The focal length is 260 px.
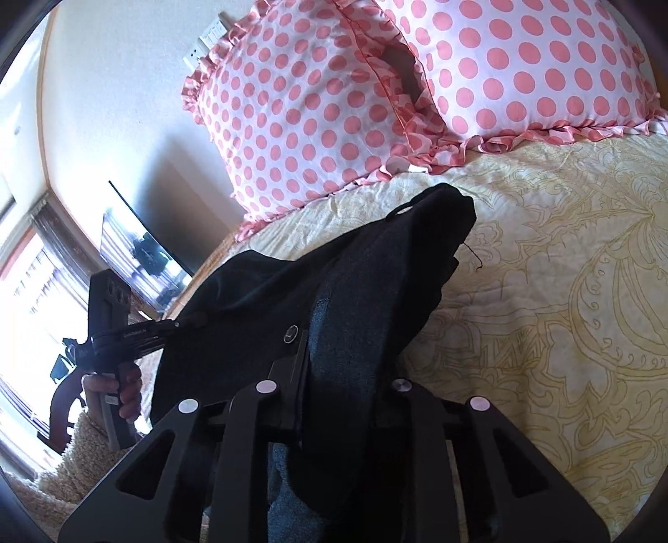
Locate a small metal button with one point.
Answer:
(291,334)

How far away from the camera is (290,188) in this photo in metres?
0.46

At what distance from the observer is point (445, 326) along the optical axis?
15.4 cm

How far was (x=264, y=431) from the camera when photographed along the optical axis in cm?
6.6

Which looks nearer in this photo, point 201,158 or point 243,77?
point 243,77

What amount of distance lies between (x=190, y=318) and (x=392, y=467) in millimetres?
265

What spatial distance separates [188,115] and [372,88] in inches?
22.22

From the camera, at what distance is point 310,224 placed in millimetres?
403

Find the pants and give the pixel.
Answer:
(376, 284)

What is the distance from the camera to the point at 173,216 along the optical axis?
950 mm

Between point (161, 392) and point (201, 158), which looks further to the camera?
point (201, 158)

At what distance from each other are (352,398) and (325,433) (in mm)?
16

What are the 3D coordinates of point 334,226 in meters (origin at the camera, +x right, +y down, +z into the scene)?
(0.001, -0.061, 0.349)

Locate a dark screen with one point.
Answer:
(142,247)

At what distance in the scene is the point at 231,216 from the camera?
32.70 inches

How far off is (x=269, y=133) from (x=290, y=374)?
0.44m

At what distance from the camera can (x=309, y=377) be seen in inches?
3.55

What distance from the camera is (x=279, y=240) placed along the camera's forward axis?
0.43 meters

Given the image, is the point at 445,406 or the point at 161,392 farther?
the point at 161,392

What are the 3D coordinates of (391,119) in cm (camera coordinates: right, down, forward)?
(8.7, -22.8, 33.1)
